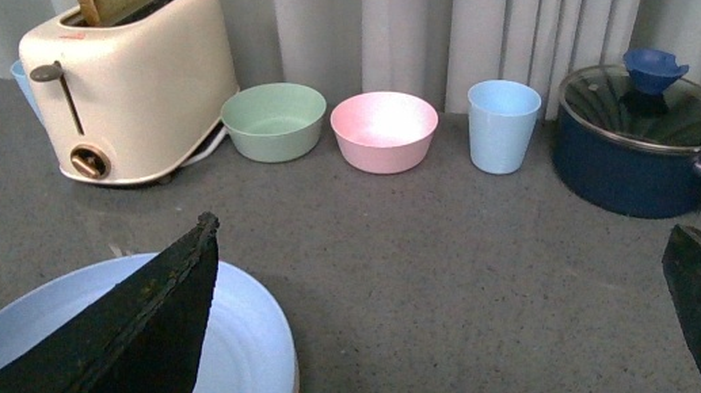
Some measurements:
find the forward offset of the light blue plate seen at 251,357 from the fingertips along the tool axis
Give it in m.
0.158
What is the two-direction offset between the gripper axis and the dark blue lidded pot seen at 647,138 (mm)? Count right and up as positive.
[221, -189]
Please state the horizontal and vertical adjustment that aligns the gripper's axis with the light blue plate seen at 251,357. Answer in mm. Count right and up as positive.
[-104, -252]
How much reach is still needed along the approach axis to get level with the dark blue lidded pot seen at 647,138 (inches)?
13.2
